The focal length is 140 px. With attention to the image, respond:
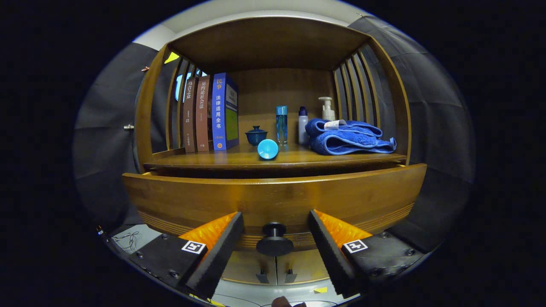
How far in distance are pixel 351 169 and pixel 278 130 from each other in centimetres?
28.9

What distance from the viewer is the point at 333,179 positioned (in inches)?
5.45

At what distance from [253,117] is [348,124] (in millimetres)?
357

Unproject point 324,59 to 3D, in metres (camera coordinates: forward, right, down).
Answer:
(0.357, 0.177, -0.412)

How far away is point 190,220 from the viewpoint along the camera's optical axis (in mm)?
147

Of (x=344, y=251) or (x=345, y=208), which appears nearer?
(x=344, y=251)

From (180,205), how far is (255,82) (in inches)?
21.05

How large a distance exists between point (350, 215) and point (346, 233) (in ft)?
0.25

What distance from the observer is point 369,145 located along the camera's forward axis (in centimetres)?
22.0

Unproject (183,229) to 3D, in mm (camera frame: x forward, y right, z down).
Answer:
(151, -140, 123)

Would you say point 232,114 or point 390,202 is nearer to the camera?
point 390,202

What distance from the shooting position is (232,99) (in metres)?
0.42

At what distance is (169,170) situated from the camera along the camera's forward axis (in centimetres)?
19.2

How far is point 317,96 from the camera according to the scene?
0.48 metres

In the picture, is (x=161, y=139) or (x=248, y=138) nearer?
(x=248, y=138)

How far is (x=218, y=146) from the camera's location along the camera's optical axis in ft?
1.23

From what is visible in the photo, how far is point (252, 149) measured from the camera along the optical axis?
348 mm

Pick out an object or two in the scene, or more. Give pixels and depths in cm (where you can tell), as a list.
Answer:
- drawer knob [274,240]
- countertop [239,161]: 21.3 cm
